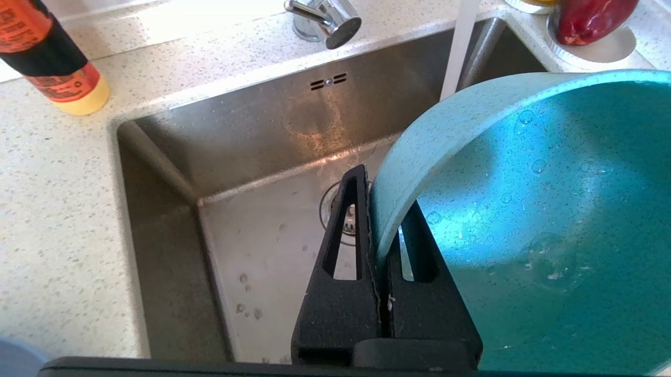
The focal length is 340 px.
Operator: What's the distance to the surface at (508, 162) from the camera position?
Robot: Around 0.144 m.
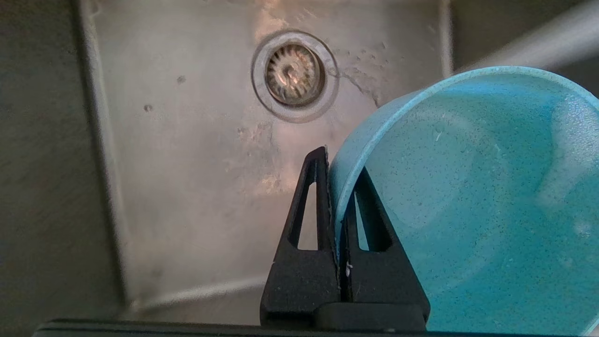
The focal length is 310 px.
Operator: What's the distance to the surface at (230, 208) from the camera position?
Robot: Around 0.411 m.
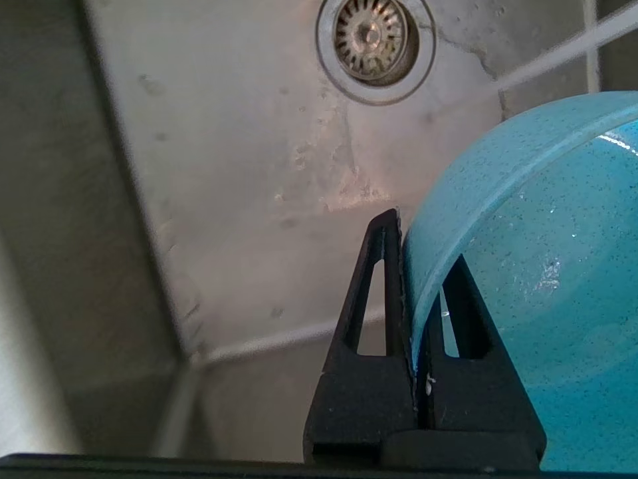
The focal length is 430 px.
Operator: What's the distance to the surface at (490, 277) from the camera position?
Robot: Around 0.148 m.
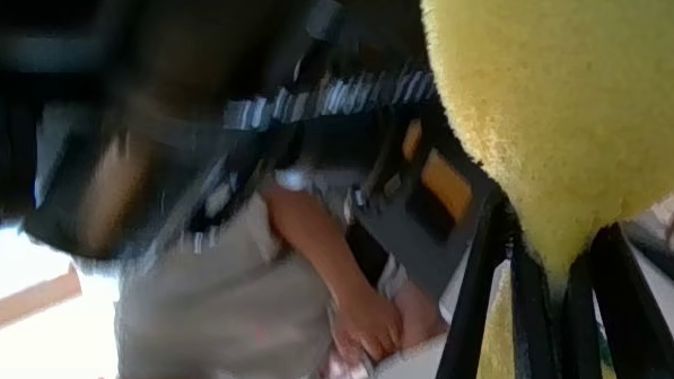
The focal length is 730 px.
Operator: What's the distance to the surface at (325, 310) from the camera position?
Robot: Around 1.352 m.
